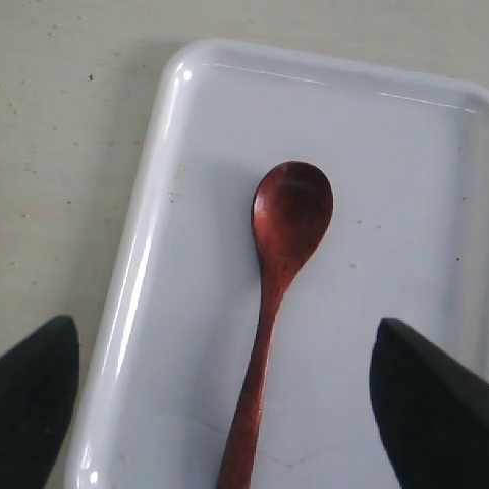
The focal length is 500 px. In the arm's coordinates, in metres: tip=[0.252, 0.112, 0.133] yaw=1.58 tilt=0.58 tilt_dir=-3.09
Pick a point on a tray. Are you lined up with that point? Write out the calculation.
Tray: pixel (414, 148)
Where the gripper would land: (231, 348)
Gap right in the picture: about 0.105 m
Gap up in the picture: about 0.118 m
Picture right, in the arm's axes = (cos(yaw), sin(yaw)) = (cos(1.58), sin(1.58)) = (-0.009, 1.000)
Picture up, in the arm's axes = (-sin(yaw), cos(yaw)) = (-1.000, -0.009)
Move = gap right * picture right + gap up * picture up = 0.105 * (-0.009, 1.000) + 0.118 * (-1.000, -0.009) = (-0.119, 0.104) m
Goal = tip + move = (0.252, 0.112) + (-0.119, 0.104) = (0.133, 0.216) m
Distance to move = sqrt((-0.119)^2 + 0.104^2) = 0.158 m
Lined up (within 0.02 m)? 0.158 >= 0.02, so no
